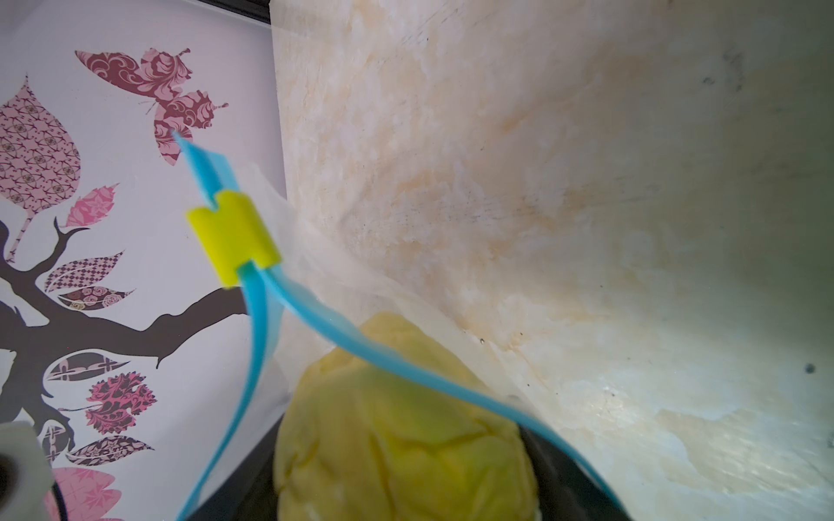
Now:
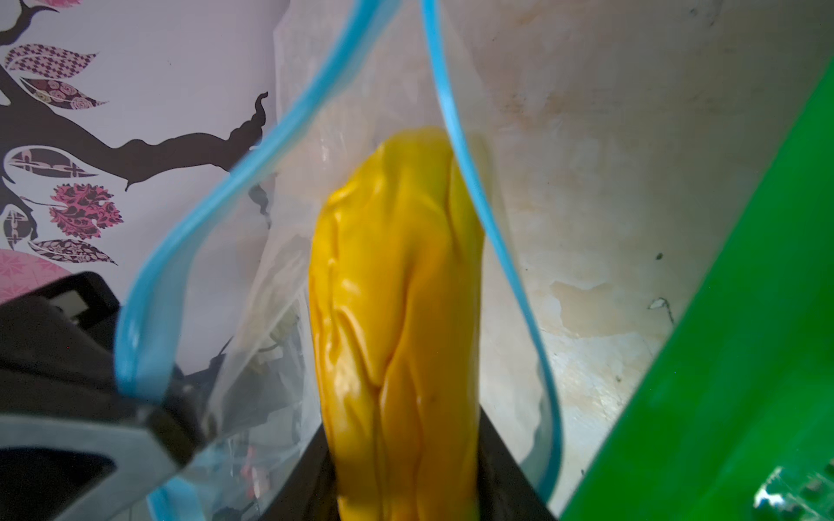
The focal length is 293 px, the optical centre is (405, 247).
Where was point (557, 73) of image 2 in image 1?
[565, 168]
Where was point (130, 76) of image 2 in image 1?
[153, 260]
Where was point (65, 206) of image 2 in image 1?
[100, 404]
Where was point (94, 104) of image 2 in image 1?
[123, 296]
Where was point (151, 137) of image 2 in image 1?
[176, 308]
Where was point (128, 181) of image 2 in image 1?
[158, 358]
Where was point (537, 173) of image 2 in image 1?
[582, 276]
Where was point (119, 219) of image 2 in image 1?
[152, 399]
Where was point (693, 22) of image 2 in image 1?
[712, 91]
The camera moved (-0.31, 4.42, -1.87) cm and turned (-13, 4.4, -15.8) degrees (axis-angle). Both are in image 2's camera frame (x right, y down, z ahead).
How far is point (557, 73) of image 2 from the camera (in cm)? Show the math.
Match in image 1: (565, 168)
Lens distortion: small, but non-square pixels can throw off triangulation
Depth by eye: about 16.9 cm
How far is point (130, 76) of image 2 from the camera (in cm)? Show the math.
Match in image 1: (153, 260)
Lens distortion: small, but non-square pixels can throw off triangulation
Depth by eye: about 44.9 cm
